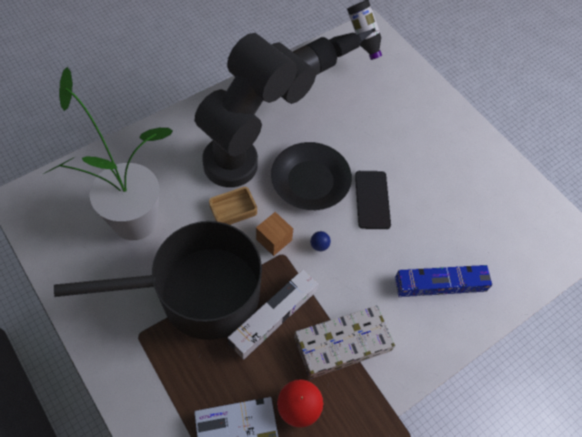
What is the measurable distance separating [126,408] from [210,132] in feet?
1.774

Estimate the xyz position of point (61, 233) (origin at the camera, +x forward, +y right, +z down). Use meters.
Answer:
(1.255, -0.474, 0.031)

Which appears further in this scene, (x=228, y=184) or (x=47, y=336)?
(x=47, y=336)

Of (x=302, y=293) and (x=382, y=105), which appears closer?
(x=302, y=293)

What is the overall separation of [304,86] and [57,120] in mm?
1205

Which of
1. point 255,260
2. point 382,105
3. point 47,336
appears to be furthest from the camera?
point 47,336

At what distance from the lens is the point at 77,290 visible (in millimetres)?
1054

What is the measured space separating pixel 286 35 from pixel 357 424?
1.737m

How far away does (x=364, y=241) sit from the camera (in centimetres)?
128.5

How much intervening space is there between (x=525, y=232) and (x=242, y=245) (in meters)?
0.617

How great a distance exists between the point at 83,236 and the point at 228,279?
318 millimetres

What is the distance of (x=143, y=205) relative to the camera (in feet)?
3.810

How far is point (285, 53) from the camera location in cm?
130.4

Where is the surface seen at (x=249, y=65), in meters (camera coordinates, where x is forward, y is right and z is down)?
(1.140, -0.078, -0.288)

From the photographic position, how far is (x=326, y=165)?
1367 mm

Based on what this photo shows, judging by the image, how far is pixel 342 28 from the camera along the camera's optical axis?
158.3 cm

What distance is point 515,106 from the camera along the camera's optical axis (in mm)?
2321

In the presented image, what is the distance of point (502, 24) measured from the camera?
2.532 meters

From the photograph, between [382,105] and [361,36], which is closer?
[361,36]

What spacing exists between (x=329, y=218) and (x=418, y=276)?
227mm

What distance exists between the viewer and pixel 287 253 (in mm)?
1261

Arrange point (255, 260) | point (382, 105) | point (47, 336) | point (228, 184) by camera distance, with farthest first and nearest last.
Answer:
point (47, 336) > point (382, 105) > point (228, 184) > point (255, 260)

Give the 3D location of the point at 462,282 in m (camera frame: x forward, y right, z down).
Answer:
(1.210, 0.342, 0.128)
